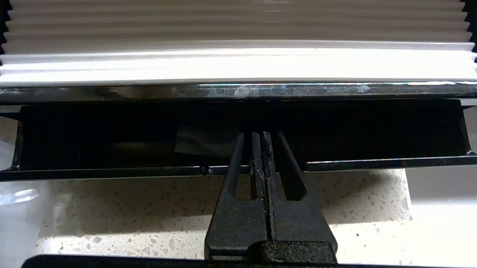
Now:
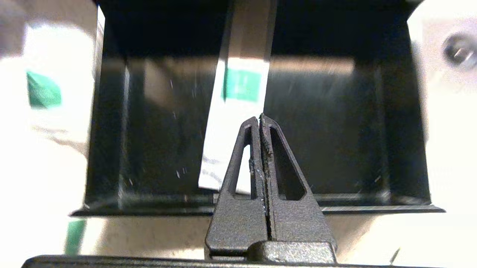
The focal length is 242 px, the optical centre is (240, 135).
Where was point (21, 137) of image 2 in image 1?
out of view
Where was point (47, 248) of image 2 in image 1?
out of view
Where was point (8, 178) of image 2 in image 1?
out of view
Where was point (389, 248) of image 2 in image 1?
out of view
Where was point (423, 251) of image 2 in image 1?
out of view
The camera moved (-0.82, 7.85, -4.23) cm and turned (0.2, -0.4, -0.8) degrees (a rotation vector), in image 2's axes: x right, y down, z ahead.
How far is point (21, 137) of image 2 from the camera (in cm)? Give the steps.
Match in image 1: out of view, so can't triangulate
Depth ≈ 19.0 cm
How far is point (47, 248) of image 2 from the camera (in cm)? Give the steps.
Match in image 1: out of view, so can't triangulate
Depth ≈ 15.0 cm
